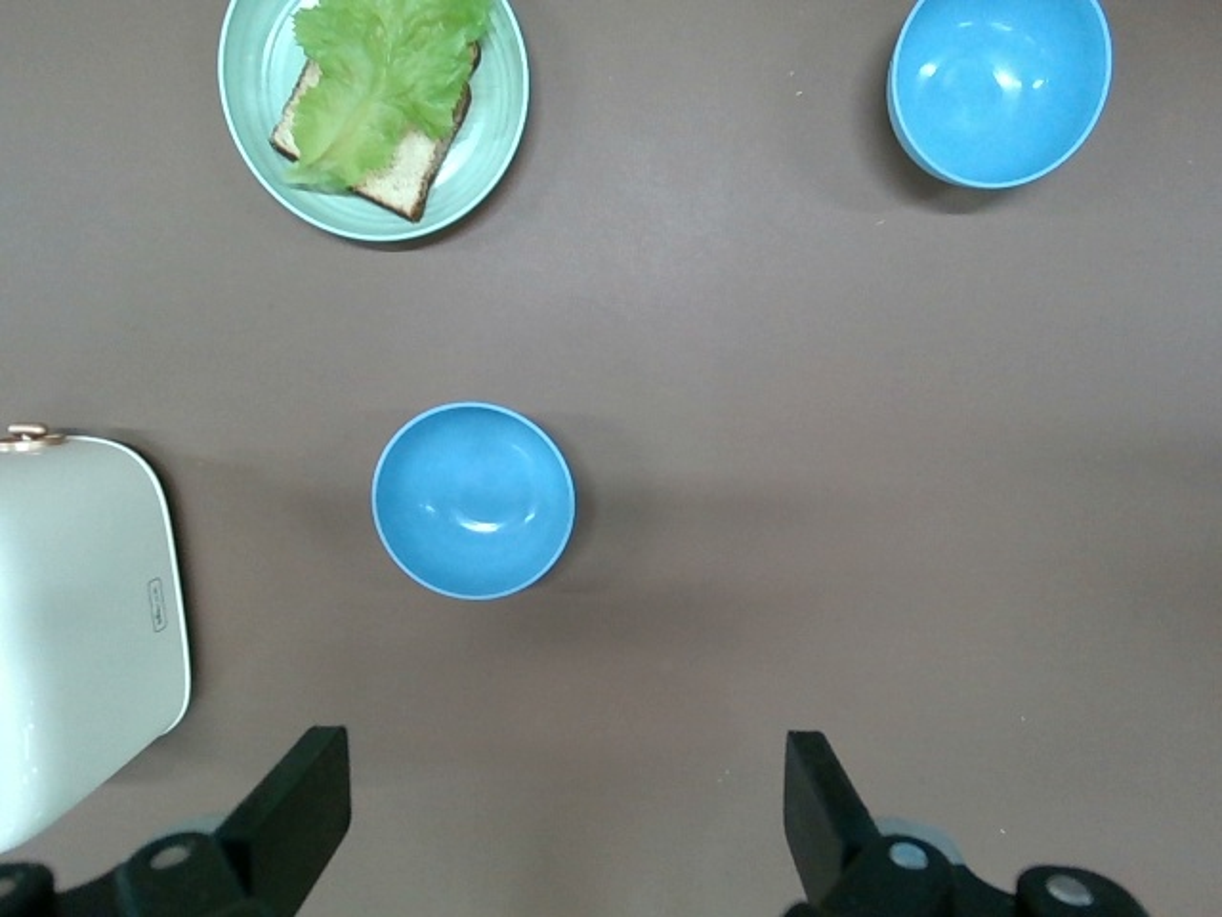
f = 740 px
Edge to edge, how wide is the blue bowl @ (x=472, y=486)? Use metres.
0.137

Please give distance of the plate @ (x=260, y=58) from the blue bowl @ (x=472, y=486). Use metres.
0.316

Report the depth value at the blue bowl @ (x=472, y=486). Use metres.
0.536

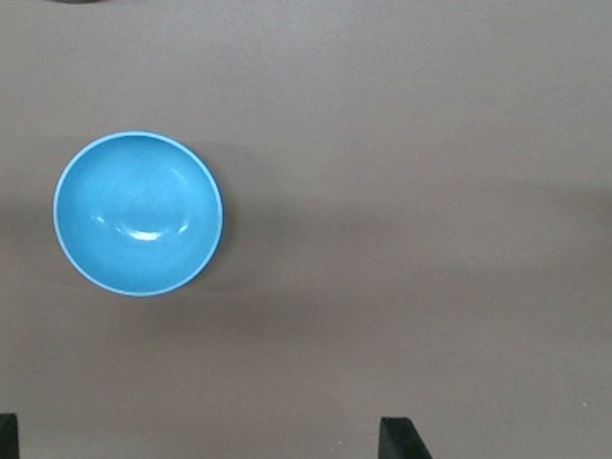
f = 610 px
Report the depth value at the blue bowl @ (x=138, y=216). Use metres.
0.535

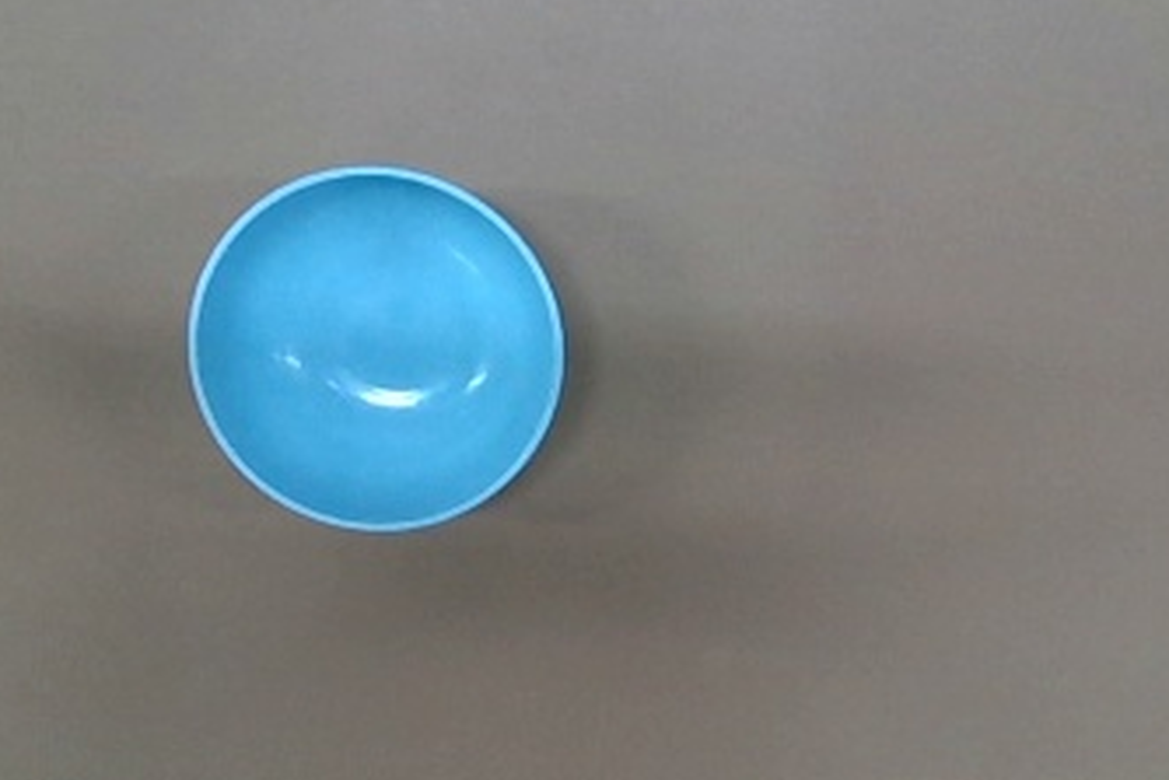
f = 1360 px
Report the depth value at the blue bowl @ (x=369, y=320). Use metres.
0.533

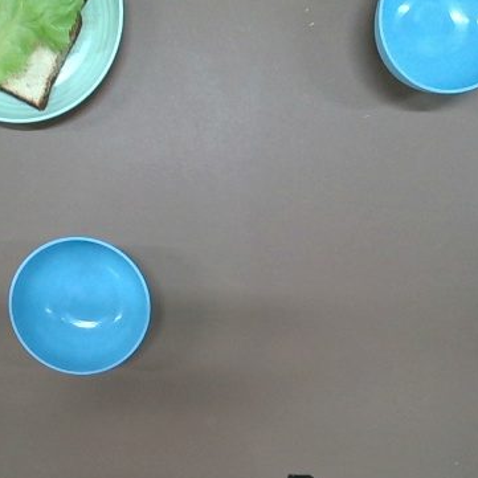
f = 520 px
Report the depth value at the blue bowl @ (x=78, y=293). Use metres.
0.533

